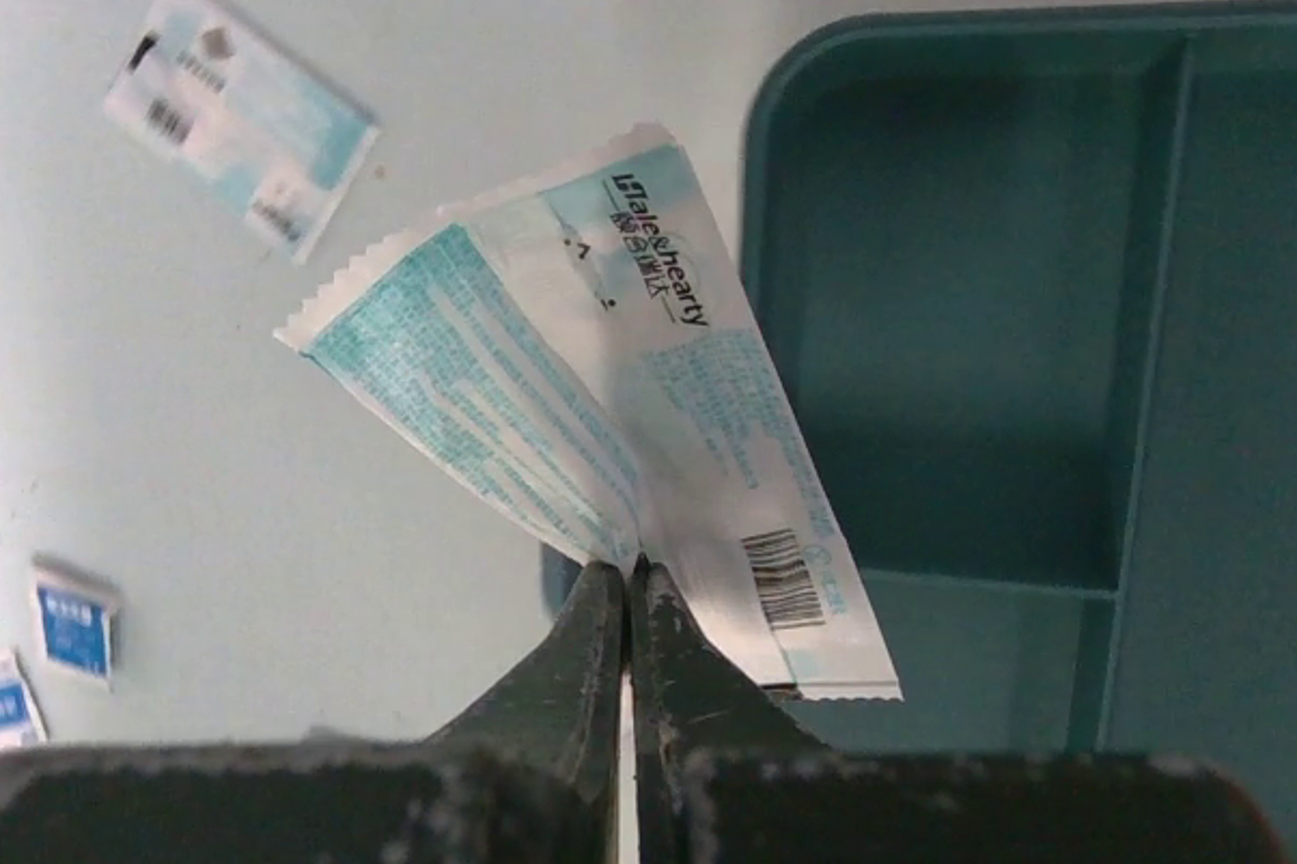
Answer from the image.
Input: Ignoring the half of the frame that the part of the teal divided tray located at (1140,255) is missing from, which half remains to look at, left or right? Return JSON.
Output: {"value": "right"}
Input: Suppose the image were accidentally flipped left-to-right. On which side of centre would the teal divided tray located at (1140,255) then be, right or left? Return JSON.
Output: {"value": "left"}
Input: If arms enter from the left and right edges of the photo and the nearer arm always does the grasp, should the right arm take the packet located at (216,95)? Return JSON.
Output: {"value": "no"}
